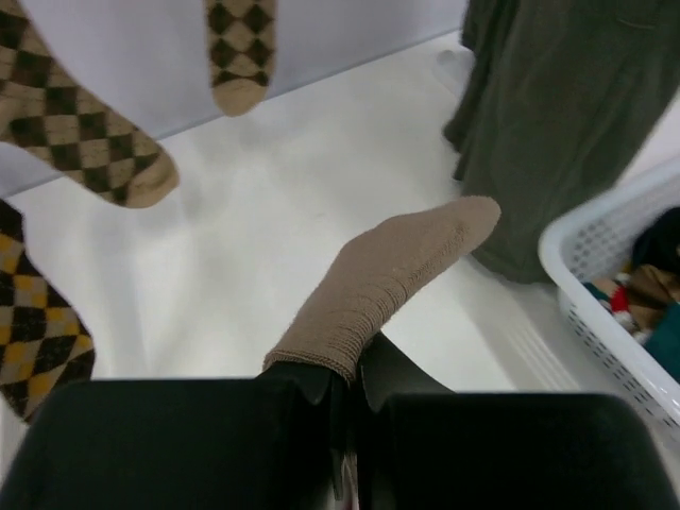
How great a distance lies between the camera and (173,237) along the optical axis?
49.0 centimetres

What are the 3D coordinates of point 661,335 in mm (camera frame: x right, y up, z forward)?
(225, -57, 292)

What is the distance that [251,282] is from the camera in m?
0.44

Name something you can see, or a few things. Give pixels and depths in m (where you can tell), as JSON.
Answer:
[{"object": "olive garment", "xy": [563, 118], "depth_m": 0.248}, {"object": "table", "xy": [267, 203], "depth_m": 0.501}, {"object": "plain tan sock", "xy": [393, 271]}]

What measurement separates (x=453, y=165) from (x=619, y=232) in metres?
0.20

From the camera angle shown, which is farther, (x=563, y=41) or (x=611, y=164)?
(x=611, y=164)

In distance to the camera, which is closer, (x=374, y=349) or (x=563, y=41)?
(x=374, y=349)

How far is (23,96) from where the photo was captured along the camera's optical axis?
314mm

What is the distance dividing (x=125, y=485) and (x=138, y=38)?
0.61 meters

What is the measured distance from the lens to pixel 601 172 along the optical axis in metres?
0.28

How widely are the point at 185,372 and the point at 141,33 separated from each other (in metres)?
0.41

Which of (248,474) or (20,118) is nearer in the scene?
(248,474)

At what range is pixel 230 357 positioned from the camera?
0.40 metres

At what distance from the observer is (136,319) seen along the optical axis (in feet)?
1.42

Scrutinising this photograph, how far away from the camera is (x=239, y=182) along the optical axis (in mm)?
527

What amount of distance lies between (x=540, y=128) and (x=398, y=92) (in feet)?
1.18

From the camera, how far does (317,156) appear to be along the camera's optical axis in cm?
53.6

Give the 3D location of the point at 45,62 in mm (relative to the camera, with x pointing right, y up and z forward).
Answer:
(-230, 148, 314)
